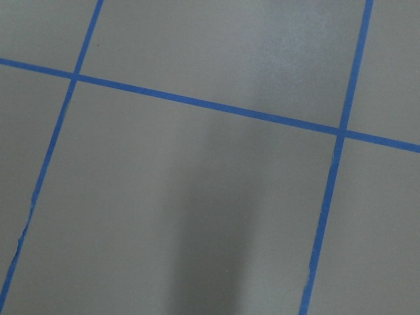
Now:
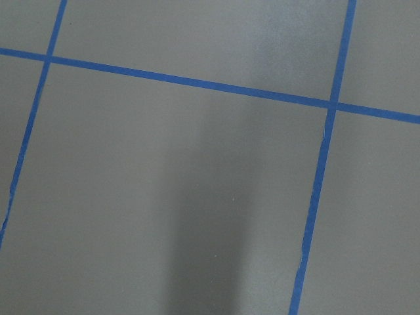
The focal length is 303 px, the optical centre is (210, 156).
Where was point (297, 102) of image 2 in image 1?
[308, 128]
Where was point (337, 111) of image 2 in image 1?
[346, 138]
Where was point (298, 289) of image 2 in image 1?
[305, 306]
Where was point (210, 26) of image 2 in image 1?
[229, 54]
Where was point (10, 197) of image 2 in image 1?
[32, 206]
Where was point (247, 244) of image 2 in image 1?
[257, 261]
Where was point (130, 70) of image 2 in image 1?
[152, 91]
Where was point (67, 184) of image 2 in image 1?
[87, 195]
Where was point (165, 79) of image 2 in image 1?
[184, 101]
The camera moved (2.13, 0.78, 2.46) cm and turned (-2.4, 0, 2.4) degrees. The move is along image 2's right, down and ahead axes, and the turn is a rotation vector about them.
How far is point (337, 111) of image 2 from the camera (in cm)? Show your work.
In image 1: (346, 138)
Lens distortion: small
With the camera's turn undone = (346, 138) rotated by (2.4, 0, -2.4) degrees = (345, 120)
Parallax in y = 120 - 111 = 9 px, too small to triangulate
Depth ≈ 38.2 cm
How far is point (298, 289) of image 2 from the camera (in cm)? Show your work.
In image 1: (305, 306)
Lens distortion: small
With the camera's turn undone = (305, 306) rotated by (2.4, 0, -2.4) degrees = (309, 287)
Parallax in x = 309 - 298 = 11 px
Pixels from centre = 309 - 210 = 99 px
Depth = (focal length * move right - pixels from centre * move ahead) / parallax = (303 * 2.13 - 99 * 2.46) / 11 = (645.39 - 243.54) / 11 = 401.85 / 11 = 36.5 cm
